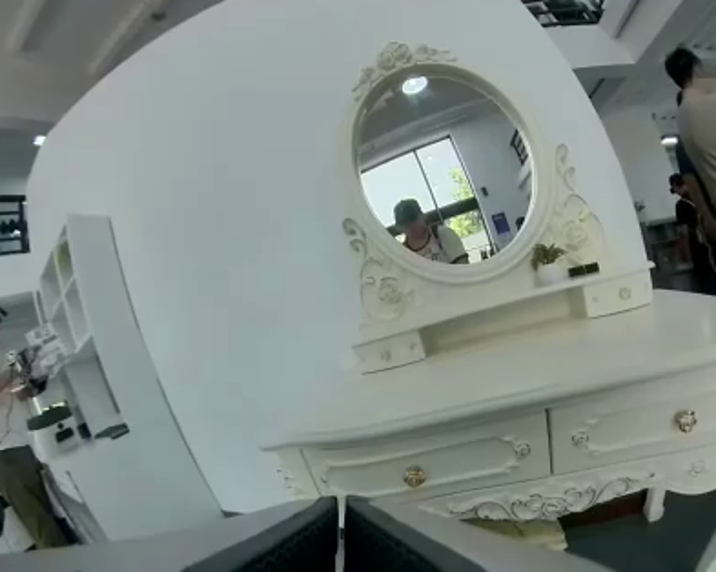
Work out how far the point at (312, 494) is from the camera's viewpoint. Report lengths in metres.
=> About 0.400 metres
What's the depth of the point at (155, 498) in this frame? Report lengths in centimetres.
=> About 81.1 centimetres
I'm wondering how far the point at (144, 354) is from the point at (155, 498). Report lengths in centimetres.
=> About 72.2 centimetres
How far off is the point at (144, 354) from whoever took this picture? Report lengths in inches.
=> About 44.6 inches
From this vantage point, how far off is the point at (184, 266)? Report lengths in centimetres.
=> About 101.6 centimetres
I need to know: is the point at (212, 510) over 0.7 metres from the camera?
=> Yes
